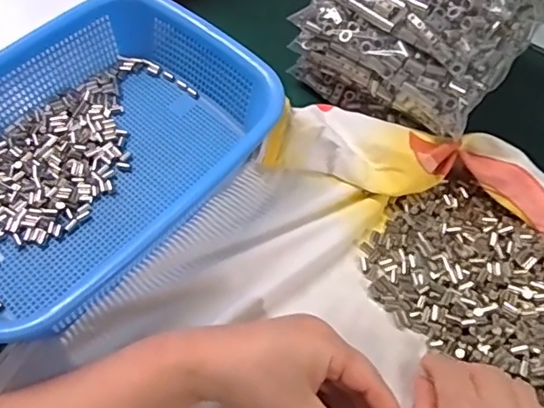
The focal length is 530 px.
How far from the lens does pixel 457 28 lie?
39.4 centimetres

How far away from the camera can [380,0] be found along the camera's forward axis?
1.331ft

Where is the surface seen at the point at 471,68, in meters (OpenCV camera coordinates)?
(0.148, -0.104, 0.410)

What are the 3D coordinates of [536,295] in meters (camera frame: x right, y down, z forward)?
(0.187, 0.063, 0.409)

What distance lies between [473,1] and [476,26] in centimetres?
1.9

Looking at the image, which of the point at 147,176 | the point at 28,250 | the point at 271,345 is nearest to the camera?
the point at 271,345

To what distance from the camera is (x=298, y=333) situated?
0.323m

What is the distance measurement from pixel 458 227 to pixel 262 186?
0.522ft

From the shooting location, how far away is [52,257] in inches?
15.64

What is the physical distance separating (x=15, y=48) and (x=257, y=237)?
24.9 cm

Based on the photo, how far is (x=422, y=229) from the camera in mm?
445

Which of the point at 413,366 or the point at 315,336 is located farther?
the point at 413,366

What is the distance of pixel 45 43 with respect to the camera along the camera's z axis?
1.380 feet

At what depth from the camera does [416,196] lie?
17.98 inches

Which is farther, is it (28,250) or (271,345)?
(28,250)

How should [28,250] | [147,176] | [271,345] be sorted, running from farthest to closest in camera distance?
[147,176] → [28,250] → [271,345]

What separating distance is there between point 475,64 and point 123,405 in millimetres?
341

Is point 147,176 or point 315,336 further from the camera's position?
point 147,176

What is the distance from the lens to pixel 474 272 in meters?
0.424

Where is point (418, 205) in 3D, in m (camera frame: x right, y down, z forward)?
(0.118, -0.001, 0.455)

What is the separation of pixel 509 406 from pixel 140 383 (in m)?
0.218

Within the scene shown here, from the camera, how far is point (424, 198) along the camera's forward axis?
18.03 inches

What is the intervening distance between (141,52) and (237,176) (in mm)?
161
